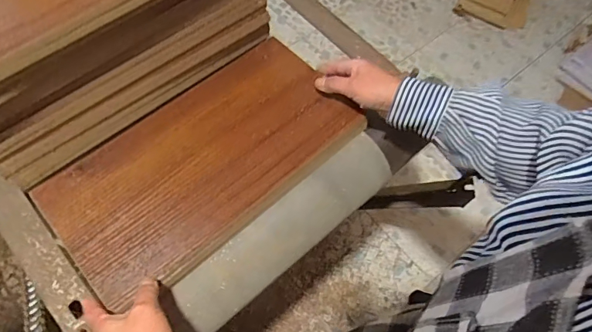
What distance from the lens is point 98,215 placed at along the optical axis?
0.51 metres

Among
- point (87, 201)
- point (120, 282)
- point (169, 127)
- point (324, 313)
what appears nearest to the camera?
point (120, 282)

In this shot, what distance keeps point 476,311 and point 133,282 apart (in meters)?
0.34

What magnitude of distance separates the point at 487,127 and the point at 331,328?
848mm

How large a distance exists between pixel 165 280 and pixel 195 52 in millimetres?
286

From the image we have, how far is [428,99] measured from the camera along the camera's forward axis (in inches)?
20.35

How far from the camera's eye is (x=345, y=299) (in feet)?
3.98

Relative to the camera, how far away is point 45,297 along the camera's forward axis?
0.57 metres

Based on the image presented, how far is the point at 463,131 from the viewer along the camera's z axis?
49.5 centimetres

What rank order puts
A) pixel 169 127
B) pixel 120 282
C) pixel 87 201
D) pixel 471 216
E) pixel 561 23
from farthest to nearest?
1. pixel 561 23
2. pixel 471 216
3. pixel 169 127
4. pixel 87 201
5. pixel 120 282

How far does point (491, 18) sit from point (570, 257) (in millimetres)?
1973

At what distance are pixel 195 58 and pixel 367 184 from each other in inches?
11.17

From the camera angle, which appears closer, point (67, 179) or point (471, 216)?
point (67, 179)

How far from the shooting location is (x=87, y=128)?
0.53 meters

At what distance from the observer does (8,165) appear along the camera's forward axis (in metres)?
0.48

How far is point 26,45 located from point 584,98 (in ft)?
6.18

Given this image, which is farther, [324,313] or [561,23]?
[561,23]

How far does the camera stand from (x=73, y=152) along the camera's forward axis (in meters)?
0.54

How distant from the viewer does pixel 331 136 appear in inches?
22.20

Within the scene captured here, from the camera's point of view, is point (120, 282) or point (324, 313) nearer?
point (120, 282)

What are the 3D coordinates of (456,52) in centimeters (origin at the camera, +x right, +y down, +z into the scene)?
(64.8, -45.7, 176.7)

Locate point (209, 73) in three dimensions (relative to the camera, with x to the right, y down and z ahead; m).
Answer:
(-0.121, -0.128, 0.607)

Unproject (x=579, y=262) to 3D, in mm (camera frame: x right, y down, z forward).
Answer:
(153, 52, 236)
